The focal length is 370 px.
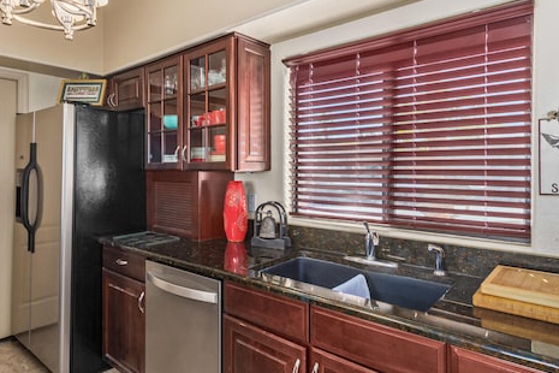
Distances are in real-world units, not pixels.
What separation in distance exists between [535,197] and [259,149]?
1356 millimetres

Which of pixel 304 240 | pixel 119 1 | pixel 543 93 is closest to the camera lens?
pixel 543 93

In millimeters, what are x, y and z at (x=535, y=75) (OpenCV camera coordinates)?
(1010, -445, 1524)

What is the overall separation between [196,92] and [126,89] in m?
0.84

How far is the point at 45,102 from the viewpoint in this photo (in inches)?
116

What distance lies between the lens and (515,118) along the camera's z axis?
1586 millimetres

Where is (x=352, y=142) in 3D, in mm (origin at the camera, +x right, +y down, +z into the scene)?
(393, -242, 2037)

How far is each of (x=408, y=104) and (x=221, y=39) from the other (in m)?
1.09

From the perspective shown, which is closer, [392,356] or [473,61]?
[392,356]

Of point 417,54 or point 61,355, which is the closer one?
point 417,54

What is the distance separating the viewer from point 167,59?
238 centimetres

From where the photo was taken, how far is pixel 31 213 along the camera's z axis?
8.34ft

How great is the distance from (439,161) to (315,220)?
747mm

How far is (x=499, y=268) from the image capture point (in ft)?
4.92

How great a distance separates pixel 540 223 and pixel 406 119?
69 centimetres

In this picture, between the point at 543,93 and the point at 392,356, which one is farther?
the point at 543,93

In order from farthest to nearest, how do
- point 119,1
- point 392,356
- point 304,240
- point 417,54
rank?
point 119,1 > point 304,240 > point 417,54 > point 392,356

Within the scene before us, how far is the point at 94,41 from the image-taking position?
2.86 m

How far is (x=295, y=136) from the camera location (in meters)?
2.27

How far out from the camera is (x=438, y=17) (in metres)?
1.72

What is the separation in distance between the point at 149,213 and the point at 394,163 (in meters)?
1.76

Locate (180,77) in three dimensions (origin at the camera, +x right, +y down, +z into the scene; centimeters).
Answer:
(-63, -69, 228)

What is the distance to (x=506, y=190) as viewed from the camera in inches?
64.1
